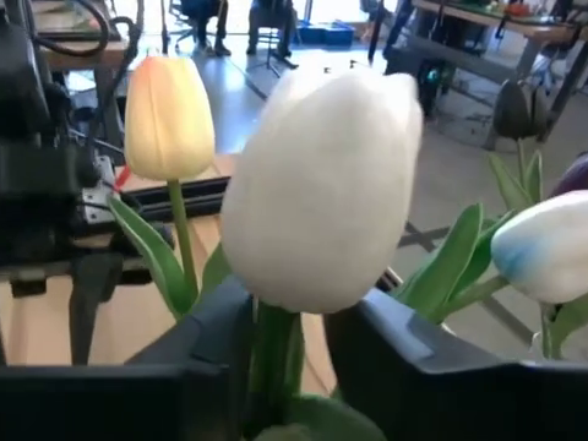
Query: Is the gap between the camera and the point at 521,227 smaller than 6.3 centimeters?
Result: No.
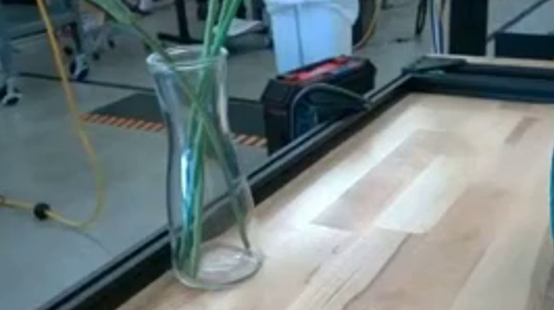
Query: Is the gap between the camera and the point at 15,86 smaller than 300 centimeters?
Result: No.
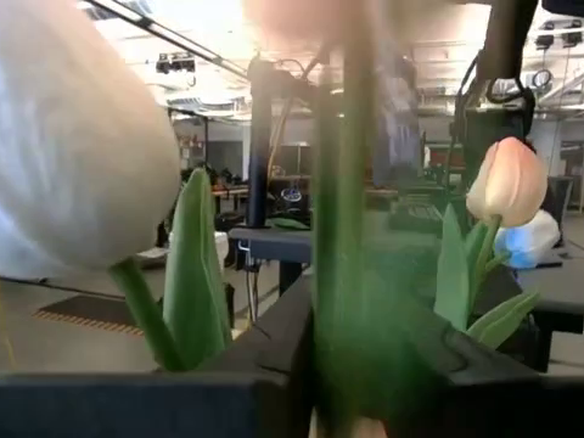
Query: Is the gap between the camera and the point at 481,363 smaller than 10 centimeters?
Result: Yes.
